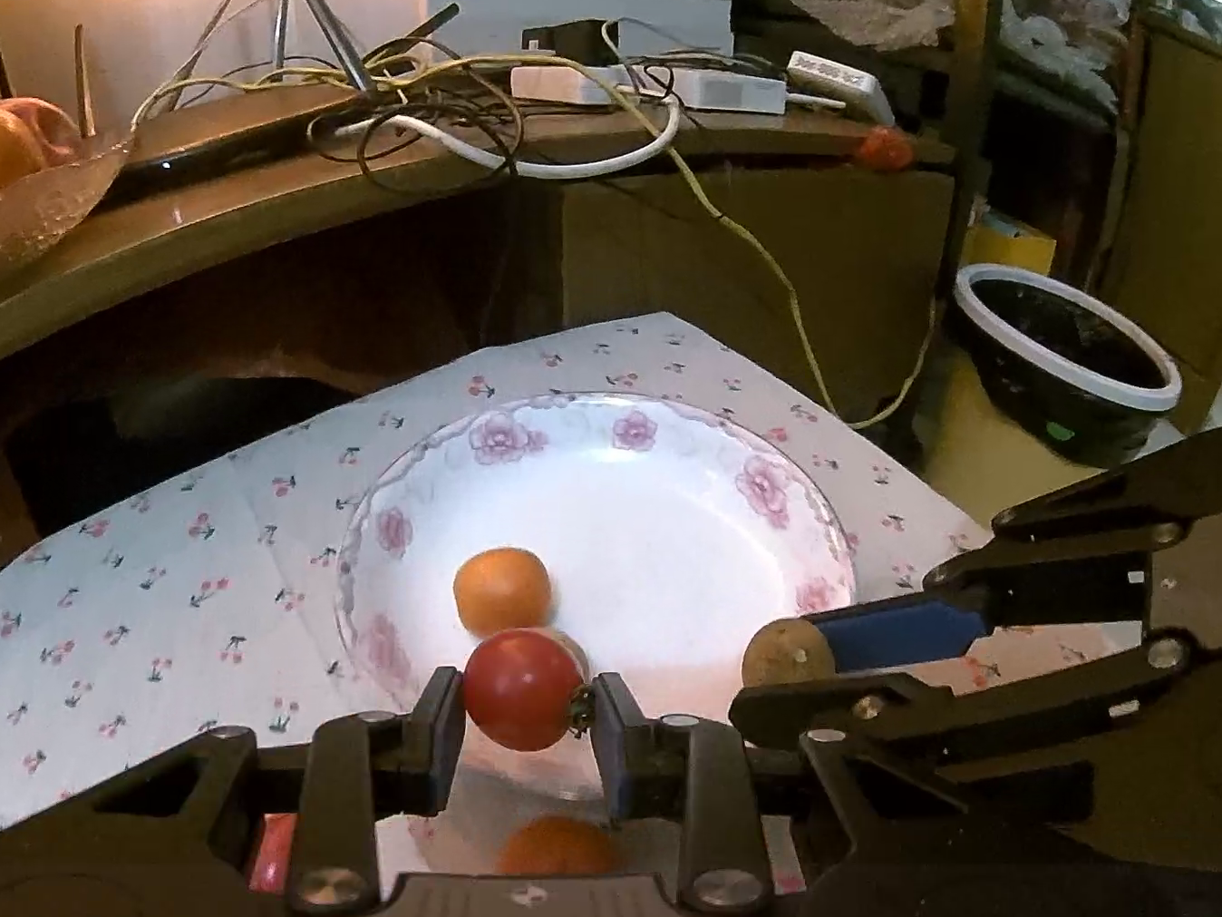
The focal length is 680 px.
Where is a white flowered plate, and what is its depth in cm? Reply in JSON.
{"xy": [703, 535], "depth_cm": 25.7}
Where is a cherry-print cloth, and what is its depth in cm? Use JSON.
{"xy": [115, 608], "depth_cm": 25.3}
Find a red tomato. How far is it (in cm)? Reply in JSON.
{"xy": [523, 689], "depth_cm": 13.7}
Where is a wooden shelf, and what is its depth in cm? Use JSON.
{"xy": [251, 199], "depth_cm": 25.6}
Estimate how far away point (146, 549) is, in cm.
27.8
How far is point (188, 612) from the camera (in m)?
0.252
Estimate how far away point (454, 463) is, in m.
0.272
